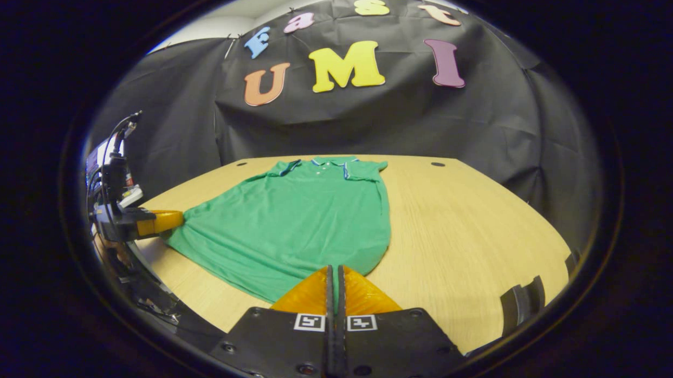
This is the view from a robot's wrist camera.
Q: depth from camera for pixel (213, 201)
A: In camera coordinates, pixel (213, 201) has a depth of 36.1 centimeters.
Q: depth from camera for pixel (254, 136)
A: In camera coordinates, pixel (254, 136) has a depth of 90.6 centimeters.
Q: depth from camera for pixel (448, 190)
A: In camera coordinates, pixel (448, 190) has a depth of 33.9 centimeters.
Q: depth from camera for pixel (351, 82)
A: In camera coordinates, pixel (351, 82) has a depth of 63.9 centimeters.
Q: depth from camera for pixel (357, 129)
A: In camera coordinates, pixel (357, 129) has a depth of 74.0 centimeters.
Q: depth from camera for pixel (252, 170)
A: In camera coordinates, pixel (252, 170) has a depth of 61.9 centimeters.
